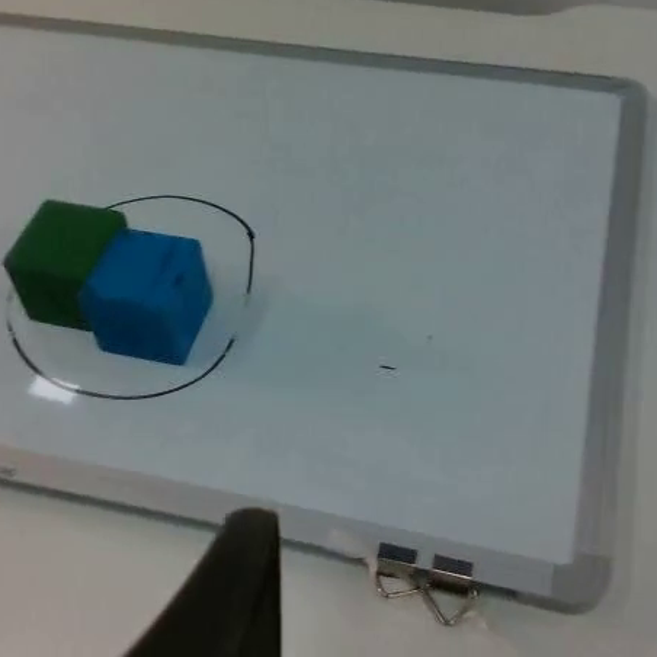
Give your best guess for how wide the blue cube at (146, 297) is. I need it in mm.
72 mm

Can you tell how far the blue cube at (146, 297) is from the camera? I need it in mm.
450 mm

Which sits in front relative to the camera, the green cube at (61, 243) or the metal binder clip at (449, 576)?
the metal binder clip

